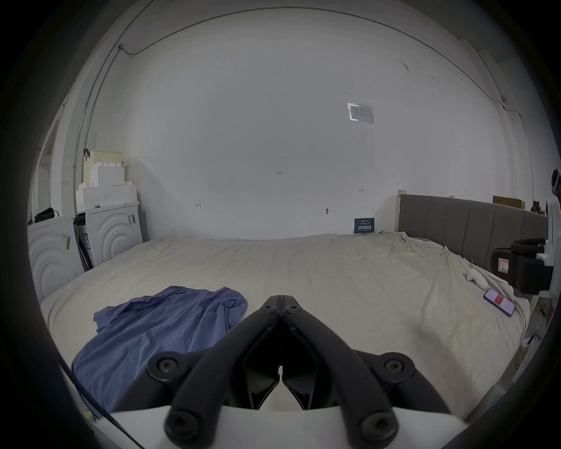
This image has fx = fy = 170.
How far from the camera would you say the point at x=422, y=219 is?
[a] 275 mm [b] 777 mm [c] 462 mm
[b]
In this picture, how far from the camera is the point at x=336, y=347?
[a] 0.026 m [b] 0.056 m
[b]
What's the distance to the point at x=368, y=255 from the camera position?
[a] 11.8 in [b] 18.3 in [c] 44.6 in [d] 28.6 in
[d]
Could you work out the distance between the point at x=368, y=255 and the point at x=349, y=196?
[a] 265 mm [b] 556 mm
[b]
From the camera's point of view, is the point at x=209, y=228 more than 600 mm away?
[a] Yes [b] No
[a]
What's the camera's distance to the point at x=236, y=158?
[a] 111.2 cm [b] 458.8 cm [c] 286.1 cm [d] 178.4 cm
[a]
